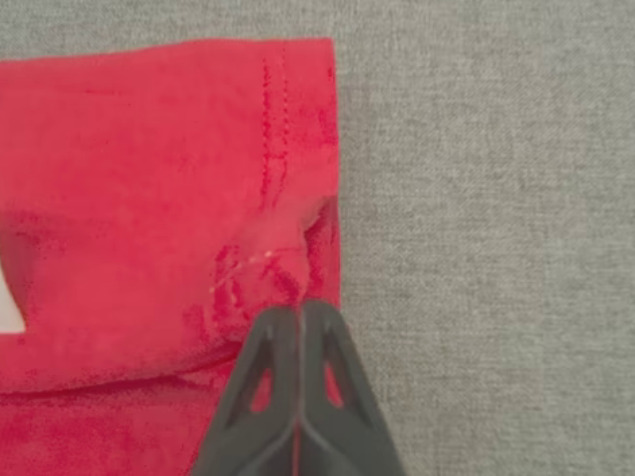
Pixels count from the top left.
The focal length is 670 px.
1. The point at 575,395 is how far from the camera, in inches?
Around 5.8 inches.
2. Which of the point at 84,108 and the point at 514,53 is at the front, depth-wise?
The point at 84,108.
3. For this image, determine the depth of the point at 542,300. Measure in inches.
Around 6.1 inches.
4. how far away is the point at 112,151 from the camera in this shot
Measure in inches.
Around 5.9 inches.
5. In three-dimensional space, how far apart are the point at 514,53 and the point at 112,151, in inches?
Around 4.3 inches.
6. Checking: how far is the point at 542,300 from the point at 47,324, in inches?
Around 4.3 inches.
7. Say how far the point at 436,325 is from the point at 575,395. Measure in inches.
Around 1.3 inches.
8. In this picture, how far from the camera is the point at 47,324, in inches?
Around 5.3 inches.
